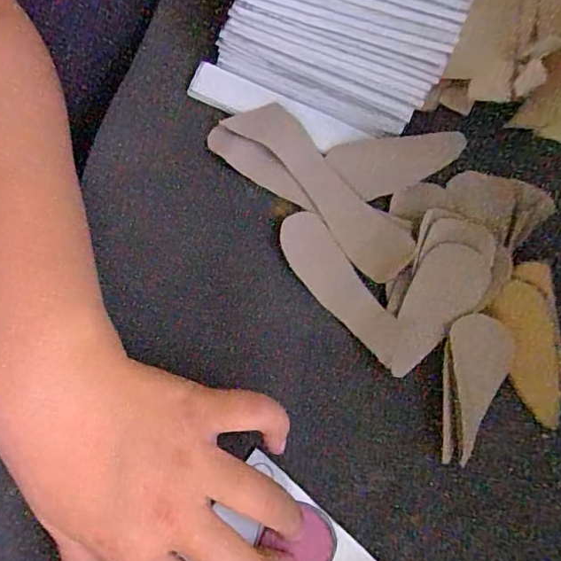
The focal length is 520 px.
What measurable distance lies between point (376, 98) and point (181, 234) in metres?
0.120

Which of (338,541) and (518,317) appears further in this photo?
(518,317)

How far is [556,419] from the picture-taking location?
10.81 inches

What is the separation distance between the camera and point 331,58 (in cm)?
26.6

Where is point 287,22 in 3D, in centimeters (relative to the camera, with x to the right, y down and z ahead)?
(0.2, -12.6, 26.0)

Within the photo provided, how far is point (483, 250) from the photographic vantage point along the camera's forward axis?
0.275 metres

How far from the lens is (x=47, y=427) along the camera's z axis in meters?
0.179

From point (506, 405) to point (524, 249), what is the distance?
0.078 metres

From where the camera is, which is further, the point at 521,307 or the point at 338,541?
the point at 521,307

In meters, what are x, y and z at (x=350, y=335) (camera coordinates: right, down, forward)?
(0.034, 0.027, 0.265)

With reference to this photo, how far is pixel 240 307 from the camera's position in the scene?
0.865 ft

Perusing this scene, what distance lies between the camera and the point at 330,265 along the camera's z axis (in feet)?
0.895

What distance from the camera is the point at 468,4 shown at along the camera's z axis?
0.245 metres

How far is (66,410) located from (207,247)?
11.6 centimetres

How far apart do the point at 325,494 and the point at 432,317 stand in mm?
99

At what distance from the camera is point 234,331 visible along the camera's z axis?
26.0cm

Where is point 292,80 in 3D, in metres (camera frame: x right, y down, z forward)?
(0.005, -0.105, 0.280)

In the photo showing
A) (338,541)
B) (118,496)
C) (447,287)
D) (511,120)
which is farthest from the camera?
(511,120)

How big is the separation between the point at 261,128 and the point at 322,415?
152 mm

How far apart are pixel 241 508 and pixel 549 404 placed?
0.542 ft

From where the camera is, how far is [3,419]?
0.593 feet

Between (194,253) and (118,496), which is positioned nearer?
(118,496)

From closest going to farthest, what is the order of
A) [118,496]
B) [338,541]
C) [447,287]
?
[118,496] → [338,541] → [447,287]
